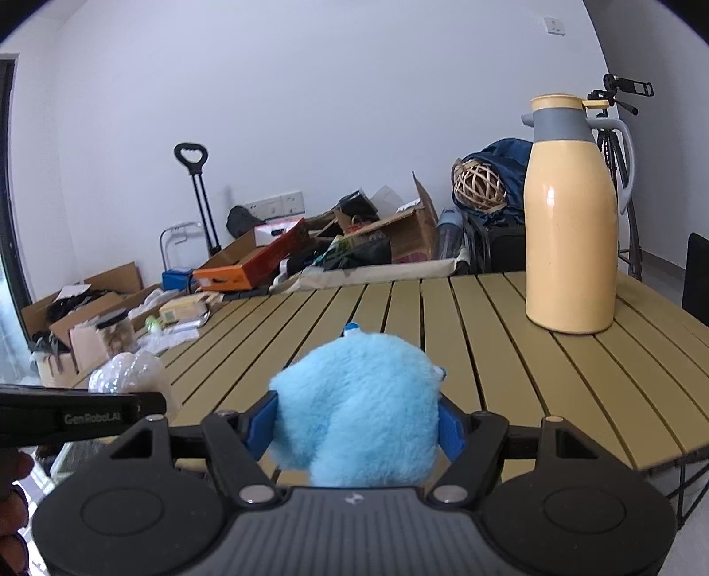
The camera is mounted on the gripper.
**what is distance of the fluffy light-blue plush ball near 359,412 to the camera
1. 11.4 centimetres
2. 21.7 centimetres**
1

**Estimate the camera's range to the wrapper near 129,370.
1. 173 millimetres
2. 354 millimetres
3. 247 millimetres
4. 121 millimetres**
1

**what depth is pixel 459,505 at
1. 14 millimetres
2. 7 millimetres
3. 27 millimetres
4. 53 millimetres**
4

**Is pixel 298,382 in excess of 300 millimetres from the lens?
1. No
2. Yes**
1

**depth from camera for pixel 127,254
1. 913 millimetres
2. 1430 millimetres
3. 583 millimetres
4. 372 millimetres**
2

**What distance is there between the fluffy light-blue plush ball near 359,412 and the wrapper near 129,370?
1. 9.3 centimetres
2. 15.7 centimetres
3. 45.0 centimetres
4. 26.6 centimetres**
2

